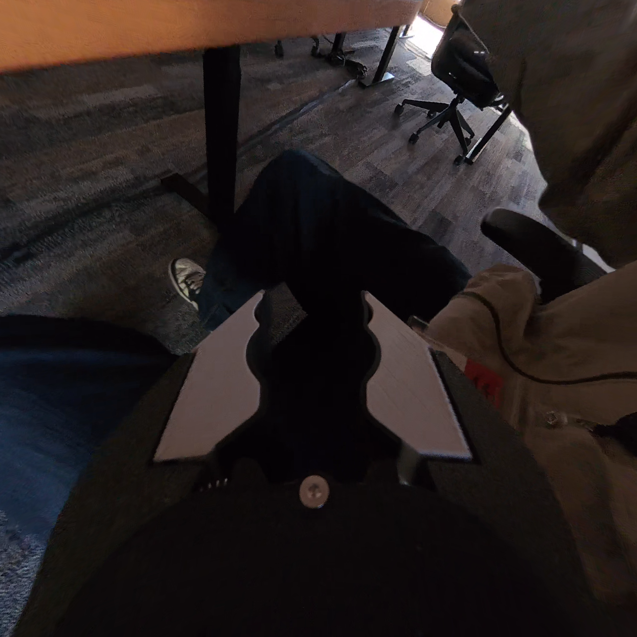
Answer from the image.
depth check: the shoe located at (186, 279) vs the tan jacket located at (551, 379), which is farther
the shoe
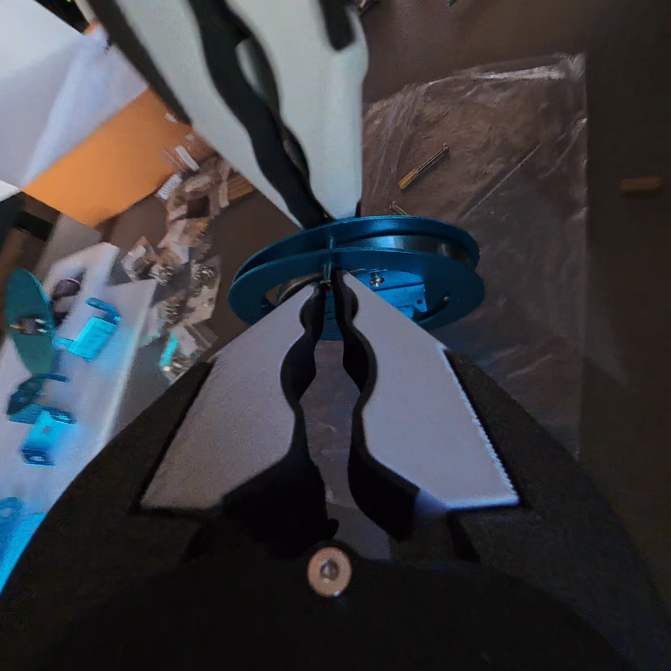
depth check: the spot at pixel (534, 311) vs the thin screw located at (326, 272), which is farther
the spot at pixel (534, 311)
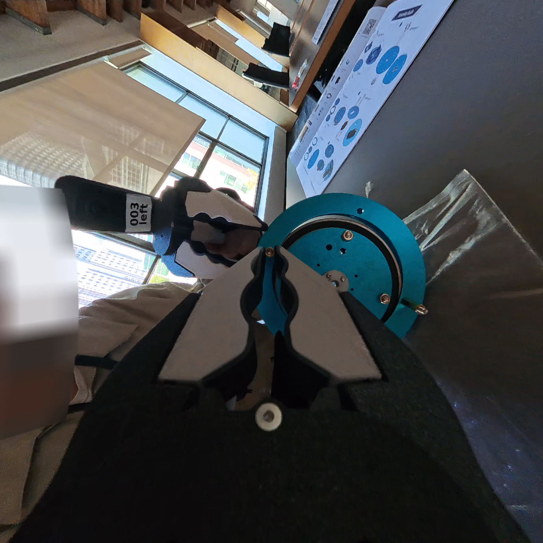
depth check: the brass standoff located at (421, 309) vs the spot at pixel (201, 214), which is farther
the spot at pixel (201, 214)
